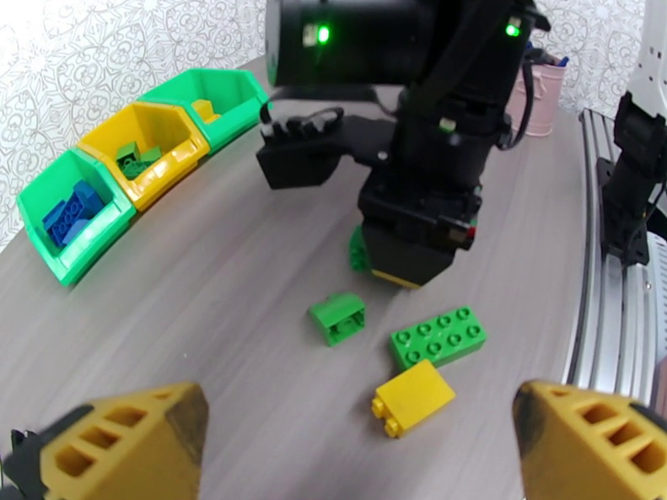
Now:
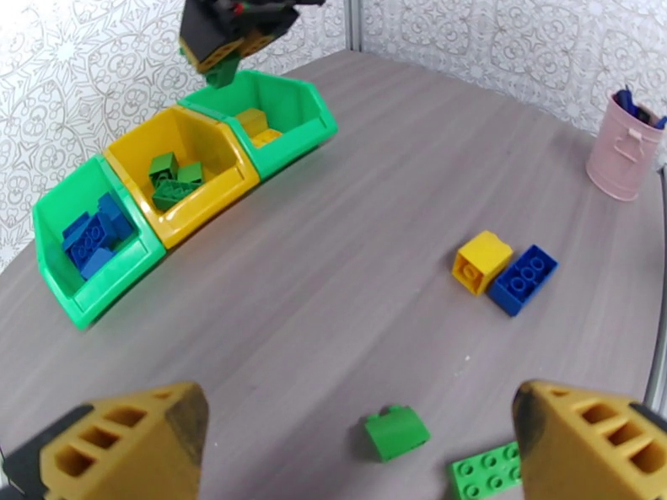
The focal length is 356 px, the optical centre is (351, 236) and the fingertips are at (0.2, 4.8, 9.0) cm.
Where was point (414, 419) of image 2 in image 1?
[352, 295]
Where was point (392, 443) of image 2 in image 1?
[335, 316]
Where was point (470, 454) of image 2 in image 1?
[407, 327]
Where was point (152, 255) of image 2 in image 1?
[125, 214]
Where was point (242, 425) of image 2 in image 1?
[207, 334]
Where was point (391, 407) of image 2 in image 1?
[334, 294]
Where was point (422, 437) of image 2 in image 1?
[359, 306]
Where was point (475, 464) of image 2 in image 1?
[411, 331]
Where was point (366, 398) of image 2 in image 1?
[311, 293]
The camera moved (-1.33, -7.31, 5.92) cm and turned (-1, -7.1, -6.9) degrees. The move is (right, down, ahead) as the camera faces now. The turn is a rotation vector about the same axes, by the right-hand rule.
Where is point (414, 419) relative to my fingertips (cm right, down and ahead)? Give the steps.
Same point in image 1: (352, 295)
Lens distortion: too large to triangulate
Depth ≈ 19.1 cm
Right of the camera ≈ 3.8 cm
Down from the camera ≈ 11.1 cm
Offset = (right, down, depth) - fingertips = (3.8, 11.1, 19.1) - (0.2, 4.8, 9.0) = (3.6, 6.3, 10.1) cm
If I closed now, would that point be between the fingertips? no
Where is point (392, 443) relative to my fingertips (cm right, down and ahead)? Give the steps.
Same point in image 1: (335, 316)
Lens distortion: too large to triangulate
Depth ≈ 18.0 cm
Right of the camera ≈ 2.4 cm
Down from the camera ≈ 12.2 cm
Offset = (right, down, depth) - fingertips = (2.4, 12.2, 18.0) - (0.2, 4.8, 9.0) = (2.2, 7.4, 9.0) cm
If I closed now, would that point be between the fingertips? no
